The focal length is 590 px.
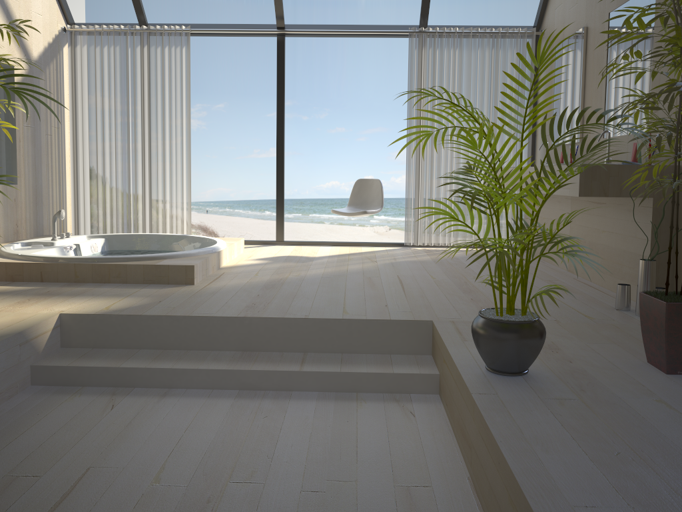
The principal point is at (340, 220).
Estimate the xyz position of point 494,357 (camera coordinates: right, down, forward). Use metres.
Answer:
(0.53, 0.47, 2.04)

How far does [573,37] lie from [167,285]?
3617mm

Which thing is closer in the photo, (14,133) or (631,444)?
(631,444)

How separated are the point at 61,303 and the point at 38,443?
1183mm

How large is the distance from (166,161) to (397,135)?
10.8 meters

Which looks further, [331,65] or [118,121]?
[331,65]

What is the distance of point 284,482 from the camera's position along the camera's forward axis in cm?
185

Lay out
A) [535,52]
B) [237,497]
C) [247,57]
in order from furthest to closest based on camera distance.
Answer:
[247,57], [535,52], [237,497]

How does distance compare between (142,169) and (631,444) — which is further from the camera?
(142,169)

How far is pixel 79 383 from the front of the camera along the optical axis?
2647 millimetres

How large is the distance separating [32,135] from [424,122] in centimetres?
353

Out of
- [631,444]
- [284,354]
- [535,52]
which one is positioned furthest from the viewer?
[535,52]

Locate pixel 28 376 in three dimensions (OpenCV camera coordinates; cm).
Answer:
(-140, 70, 264)

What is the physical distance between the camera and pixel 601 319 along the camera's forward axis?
2.94m

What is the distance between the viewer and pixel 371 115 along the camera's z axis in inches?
626

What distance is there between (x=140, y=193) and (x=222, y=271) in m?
2.01

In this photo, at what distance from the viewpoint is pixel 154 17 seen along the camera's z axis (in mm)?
14659

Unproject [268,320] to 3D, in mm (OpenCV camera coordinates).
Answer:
(-353, 487, 2879)

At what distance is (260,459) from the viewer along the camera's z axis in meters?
2.00

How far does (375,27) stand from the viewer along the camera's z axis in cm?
570

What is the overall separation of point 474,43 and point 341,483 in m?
4.67

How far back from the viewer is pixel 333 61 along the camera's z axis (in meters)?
15.8

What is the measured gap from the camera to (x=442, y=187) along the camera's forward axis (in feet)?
18.8
